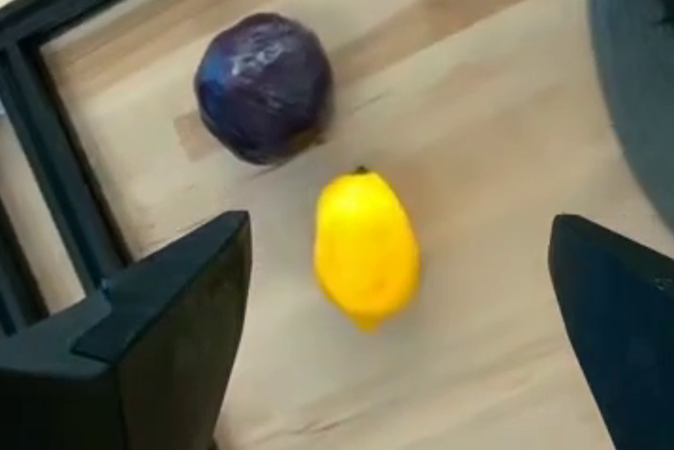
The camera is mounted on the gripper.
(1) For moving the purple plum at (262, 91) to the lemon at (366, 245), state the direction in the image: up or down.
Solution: down
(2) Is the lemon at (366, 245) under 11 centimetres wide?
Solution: yes
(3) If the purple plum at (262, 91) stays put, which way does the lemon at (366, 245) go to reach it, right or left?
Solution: left
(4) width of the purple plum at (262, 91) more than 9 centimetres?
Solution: no
